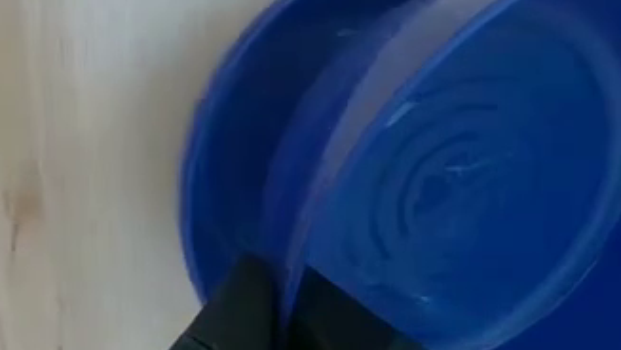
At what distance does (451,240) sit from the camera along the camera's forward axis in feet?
0.519

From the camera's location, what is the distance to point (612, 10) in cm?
13.5

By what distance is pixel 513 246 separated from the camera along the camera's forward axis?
0.541 ft

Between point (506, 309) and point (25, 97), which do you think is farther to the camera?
point (25, 97)

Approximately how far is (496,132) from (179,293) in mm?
104

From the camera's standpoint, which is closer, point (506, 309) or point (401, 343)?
point (401, 343)

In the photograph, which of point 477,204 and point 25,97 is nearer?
point 477,204

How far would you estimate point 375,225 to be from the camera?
147 millimetres

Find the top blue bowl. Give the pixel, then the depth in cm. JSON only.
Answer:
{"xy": [494, 151], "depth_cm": 15.3}

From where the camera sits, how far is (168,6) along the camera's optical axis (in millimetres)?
173

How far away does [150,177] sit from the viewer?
18.1cm

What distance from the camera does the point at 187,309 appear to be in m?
0.193

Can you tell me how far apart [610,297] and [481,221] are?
3.9 centimetres

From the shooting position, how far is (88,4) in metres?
0.164

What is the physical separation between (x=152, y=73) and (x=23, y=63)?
15.1cm

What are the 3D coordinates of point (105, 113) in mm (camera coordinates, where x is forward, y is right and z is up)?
(172, -59, 18)

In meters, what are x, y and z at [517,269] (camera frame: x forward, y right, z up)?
(0.167, 0.052, -0.024)
